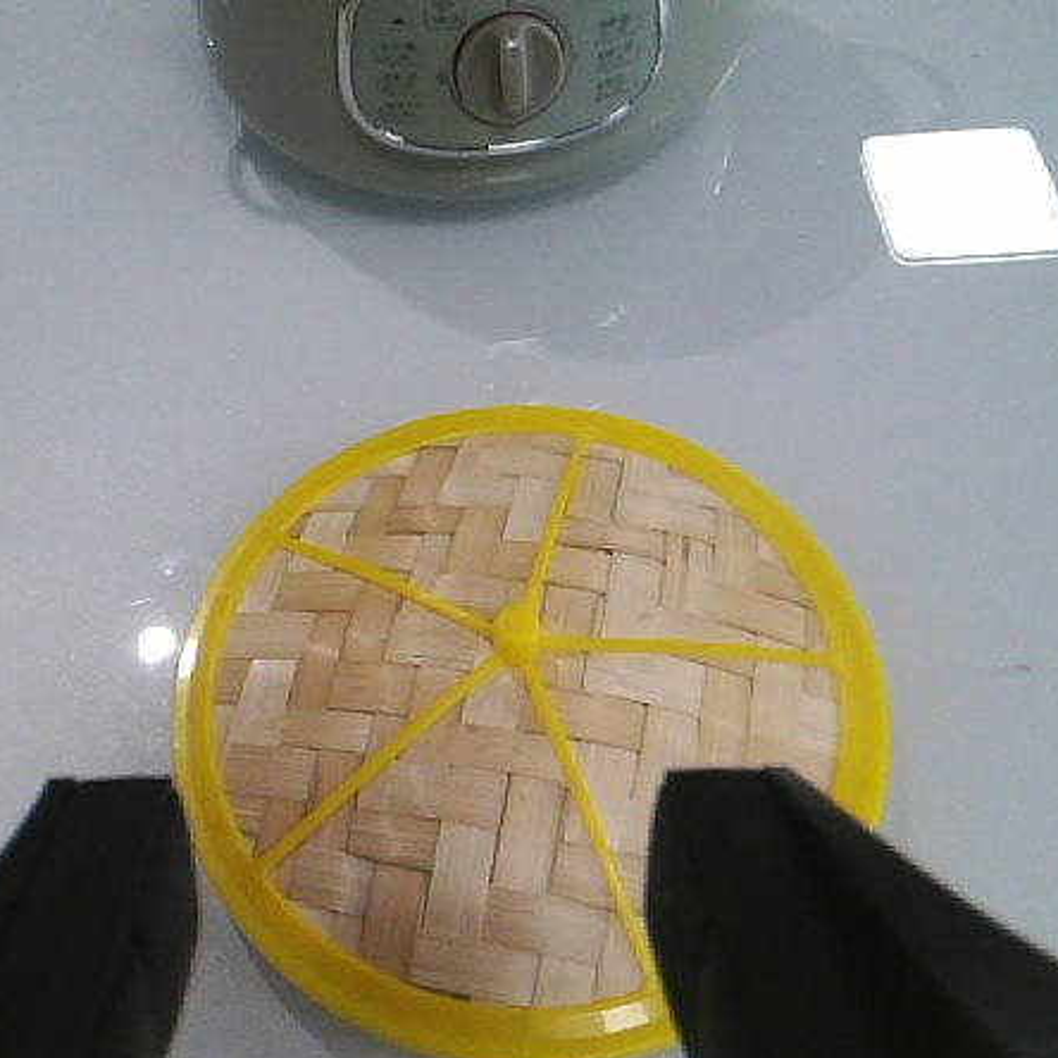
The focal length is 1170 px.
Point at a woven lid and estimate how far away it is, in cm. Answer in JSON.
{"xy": [501, 618], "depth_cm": 34.9}
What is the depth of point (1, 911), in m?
0.09
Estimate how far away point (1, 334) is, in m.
0.49
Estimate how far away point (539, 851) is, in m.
0.33
